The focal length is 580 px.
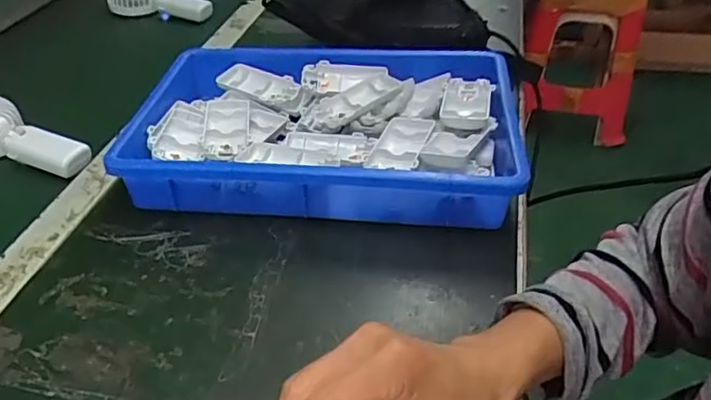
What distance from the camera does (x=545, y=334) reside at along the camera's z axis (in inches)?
13.85

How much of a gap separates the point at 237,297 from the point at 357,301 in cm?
9.7

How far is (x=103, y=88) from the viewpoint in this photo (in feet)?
3.405

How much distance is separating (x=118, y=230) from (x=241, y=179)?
13.3 centimetres

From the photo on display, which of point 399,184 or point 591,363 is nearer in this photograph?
point 591,363

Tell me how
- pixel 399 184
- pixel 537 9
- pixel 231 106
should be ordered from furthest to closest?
1. pixel 537 9
2. pixel 231 106
3. pixel 399 184

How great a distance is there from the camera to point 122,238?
0.524 metres

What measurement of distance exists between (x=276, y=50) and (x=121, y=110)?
0.508 meters

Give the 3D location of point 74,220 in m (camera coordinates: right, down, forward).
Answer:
(-0.268, 0.019, 0.536)

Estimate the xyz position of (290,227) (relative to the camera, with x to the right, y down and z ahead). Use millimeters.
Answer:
(-60, 25, 528)

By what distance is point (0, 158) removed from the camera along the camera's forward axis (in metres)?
0.638

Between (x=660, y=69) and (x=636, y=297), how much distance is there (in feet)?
7.413

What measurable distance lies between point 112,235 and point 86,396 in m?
0.177

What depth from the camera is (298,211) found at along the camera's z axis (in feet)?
1.740

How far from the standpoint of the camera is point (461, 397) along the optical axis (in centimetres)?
29.4

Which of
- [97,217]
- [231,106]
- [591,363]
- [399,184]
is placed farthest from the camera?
[231,106]

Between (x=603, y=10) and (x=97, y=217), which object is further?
(x=603, y=10)

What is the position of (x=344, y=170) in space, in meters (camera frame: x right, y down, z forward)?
(-0.009, -0.024, 0.484)

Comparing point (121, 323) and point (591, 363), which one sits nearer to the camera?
point (591, 363)

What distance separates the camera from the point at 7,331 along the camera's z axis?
43.1 centimetres

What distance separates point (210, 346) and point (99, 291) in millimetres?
121

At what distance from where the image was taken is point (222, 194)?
1.738 ft

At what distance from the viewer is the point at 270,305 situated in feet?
1.493
